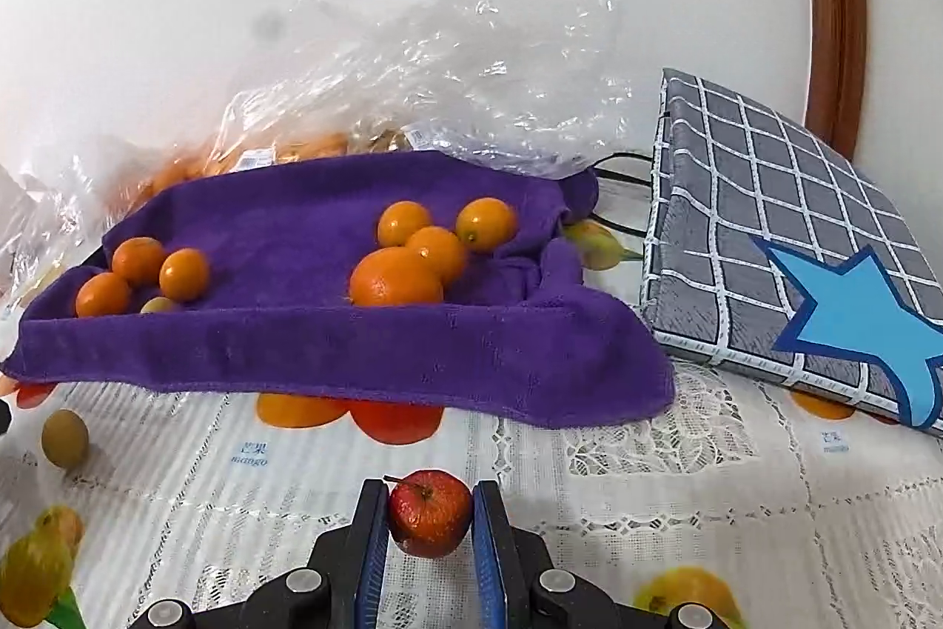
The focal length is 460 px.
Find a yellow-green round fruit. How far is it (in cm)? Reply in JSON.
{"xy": [64, 437], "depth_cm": 16.3}
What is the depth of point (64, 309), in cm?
24.0
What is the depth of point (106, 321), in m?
0.192
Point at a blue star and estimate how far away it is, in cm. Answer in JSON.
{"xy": [814, 289], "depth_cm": 18.4}
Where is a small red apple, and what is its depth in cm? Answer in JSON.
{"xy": [431, 511], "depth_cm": 10.8}
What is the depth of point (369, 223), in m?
0.296
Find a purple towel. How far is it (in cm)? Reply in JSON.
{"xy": [340, 348], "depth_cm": 17.7}
